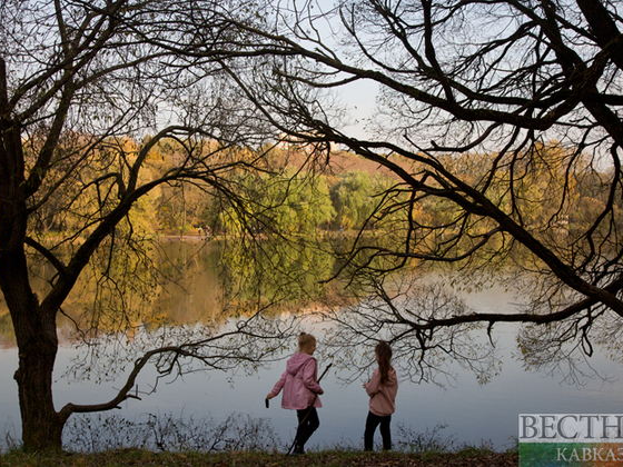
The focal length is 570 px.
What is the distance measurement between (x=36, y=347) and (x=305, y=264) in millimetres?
3766

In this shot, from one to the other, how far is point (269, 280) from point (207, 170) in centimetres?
185

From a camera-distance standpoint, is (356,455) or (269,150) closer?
(356,455)

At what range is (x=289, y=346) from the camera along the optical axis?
895 centimetres

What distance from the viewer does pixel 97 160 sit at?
691 cm

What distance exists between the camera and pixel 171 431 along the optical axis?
885 centimetres

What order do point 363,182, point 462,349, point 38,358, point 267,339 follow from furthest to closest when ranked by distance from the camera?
point 363,182 → point 462,349 → point 267,339 → point 38,358

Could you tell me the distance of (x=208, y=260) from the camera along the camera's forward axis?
26.8m

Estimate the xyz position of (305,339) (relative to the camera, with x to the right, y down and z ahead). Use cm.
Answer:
(-6, 102, 544)

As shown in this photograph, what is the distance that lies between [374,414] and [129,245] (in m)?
4.18

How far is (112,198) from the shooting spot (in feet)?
29.1

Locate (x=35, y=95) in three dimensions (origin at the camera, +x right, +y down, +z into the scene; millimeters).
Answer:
(-2800, -1404, 5797)

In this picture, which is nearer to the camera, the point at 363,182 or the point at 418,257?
the point at 418,257

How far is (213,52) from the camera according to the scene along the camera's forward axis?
16.8 ft

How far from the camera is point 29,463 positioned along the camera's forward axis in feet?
16.8

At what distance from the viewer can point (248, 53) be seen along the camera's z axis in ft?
17.0

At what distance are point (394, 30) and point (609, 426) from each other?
682cm

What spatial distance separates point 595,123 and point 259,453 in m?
5.11

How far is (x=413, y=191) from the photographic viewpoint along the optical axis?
18.9 feet

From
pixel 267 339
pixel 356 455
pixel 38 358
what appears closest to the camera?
pixel 356 455

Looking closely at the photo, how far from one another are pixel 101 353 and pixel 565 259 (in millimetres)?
8344

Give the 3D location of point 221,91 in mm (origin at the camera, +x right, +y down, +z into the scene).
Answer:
(-1168, -1853, 7418)

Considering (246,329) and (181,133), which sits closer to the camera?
(181,133)
